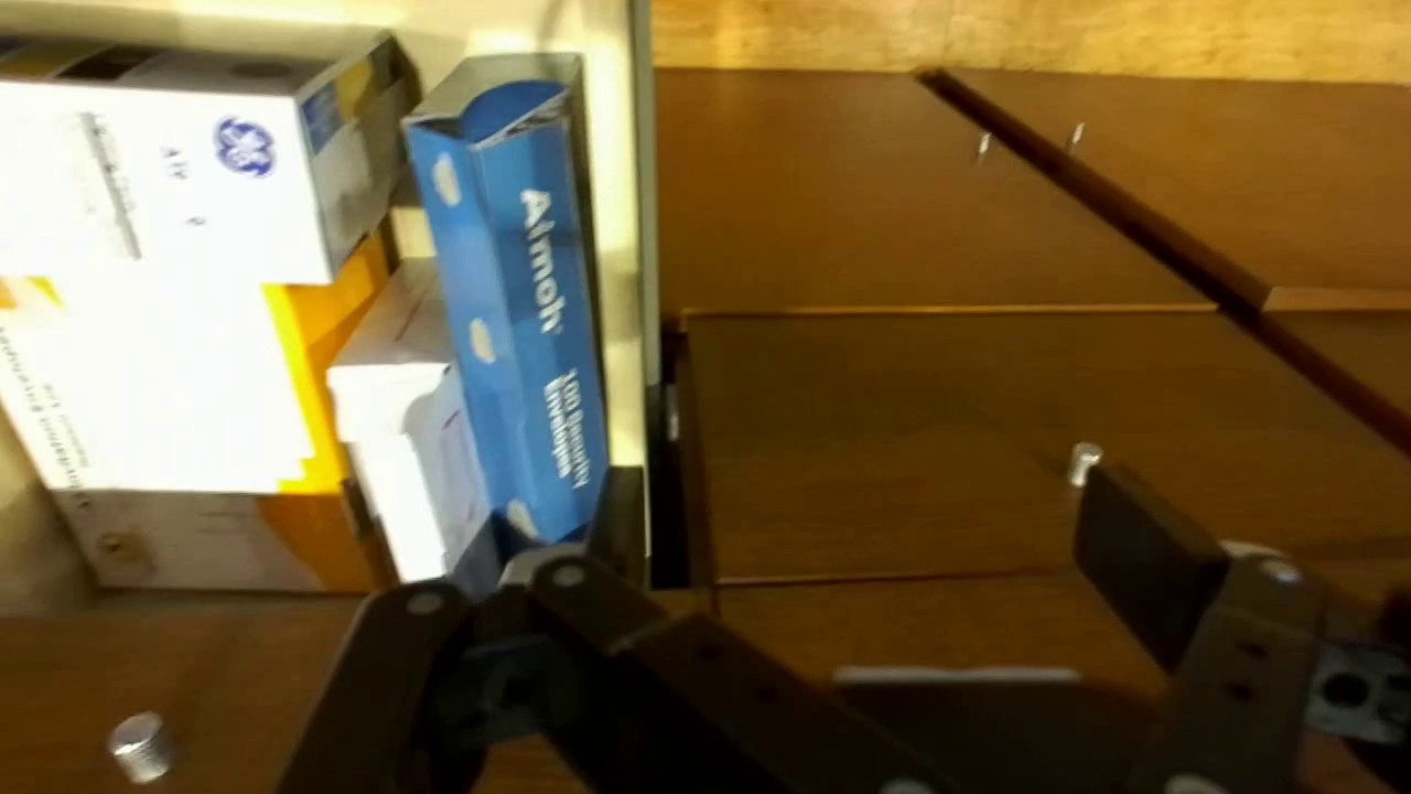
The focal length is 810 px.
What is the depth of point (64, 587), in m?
0.39
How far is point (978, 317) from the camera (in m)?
0.52
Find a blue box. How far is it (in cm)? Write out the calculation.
Pixel: (519, 299)
Endpoints: (445, 305), (591, 293)
Size in the image = √((591 − 445)² + (305 − 293)²) = 146 px
Actual size ≈ 5.4 cm
Depth = focal length × actual size ÷ size in the image = 810 × 5.4 ÷ 146 = 30.0 cm
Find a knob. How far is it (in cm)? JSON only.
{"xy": [139, 750], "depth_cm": 23.4}
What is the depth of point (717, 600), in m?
0.31
